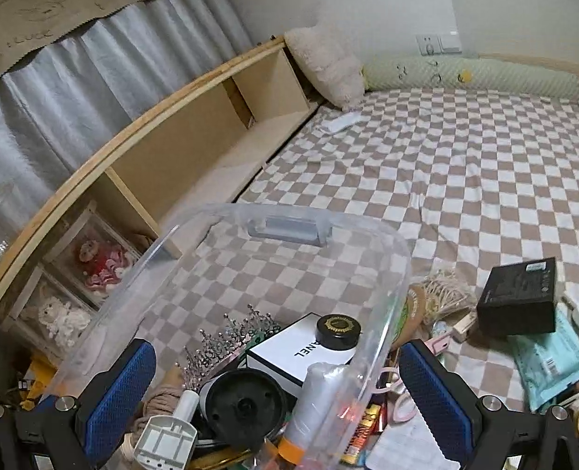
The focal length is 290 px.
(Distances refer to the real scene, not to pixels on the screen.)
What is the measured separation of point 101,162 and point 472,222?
0.655m

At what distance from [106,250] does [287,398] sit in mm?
523

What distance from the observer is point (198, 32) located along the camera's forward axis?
860 mm

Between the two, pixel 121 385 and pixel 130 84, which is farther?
pixel 130 84

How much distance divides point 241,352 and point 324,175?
0.443m

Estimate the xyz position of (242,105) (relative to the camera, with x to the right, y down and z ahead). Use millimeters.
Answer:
(-178, -504, 1028)

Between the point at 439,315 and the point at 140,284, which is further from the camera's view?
the point at 439,315

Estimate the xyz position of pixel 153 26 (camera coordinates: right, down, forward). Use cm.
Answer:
(-45.2, -73.4, 71.7)

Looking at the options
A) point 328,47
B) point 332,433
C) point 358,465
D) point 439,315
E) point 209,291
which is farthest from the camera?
point 328,47

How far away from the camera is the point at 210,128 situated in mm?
920

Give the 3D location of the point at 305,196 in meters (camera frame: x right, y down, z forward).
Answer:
(0.035, -0.083, 0.624)

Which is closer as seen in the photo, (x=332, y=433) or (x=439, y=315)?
(x=332, y=433)

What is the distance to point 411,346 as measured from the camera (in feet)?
0.333

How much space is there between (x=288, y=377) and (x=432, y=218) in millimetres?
381

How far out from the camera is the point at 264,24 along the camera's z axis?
3.401 feet

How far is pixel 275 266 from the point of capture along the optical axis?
510 mm

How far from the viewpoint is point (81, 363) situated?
222 millimetres

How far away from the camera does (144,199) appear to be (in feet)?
2.410

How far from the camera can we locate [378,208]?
53.3 cm

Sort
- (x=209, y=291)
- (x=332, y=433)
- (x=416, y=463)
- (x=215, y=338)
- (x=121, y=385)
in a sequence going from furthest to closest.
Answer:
(x=209, y=291) → (x=215, y=338) → (x=416, y=463) → (x=332, y=433) → (x=121, y=385)

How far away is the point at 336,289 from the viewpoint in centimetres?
43.7

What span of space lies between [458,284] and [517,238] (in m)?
0.155

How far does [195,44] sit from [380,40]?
702 mm
